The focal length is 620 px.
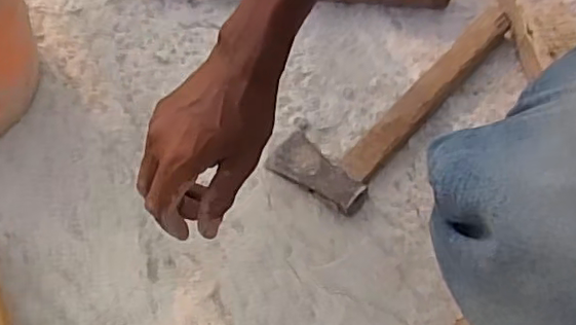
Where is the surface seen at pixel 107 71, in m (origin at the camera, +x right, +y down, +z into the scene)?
(-0.200, -0.100, 0.702)

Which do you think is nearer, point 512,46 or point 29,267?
point 29,267

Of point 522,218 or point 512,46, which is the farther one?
point 512,46

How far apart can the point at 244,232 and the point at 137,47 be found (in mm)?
258

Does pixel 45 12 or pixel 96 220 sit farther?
pixel 45 12

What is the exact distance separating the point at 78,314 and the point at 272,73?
306 millimetres

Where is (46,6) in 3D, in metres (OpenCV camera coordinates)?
(-0.280, -0.181, 0.741)

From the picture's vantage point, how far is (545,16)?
689mm

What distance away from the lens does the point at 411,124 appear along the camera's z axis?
64.2 centimetres

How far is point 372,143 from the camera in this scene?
0.637 m

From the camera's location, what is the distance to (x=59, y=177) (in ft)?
2.117

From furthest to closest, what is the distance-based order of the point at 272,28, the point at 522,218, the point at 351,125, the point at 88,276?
1. the point at 351,125
2. the point at 88,276
3. the point at 272,28
4. the point at 522,218

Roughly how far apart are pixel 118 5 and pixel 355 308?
1.452ft

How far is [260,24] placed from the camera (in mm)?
440

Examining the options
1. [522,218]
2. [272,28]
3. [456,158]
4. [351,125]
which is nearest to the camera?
[522,218]

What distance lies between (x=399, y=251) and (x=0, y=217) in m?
0.396

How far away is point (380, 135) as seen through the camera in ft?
2.101

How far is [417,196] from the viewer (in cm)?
63.5

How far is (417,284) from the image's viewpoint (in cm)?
58.4

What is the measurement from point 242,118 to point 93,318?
0.265 meters

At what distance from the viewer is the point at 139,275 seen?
60.0 centimetres

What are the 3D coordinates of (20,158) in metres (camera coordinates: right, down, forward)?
(-0.276, -0.003, 0.654)

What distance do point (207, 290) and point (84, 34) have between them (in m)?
0.334
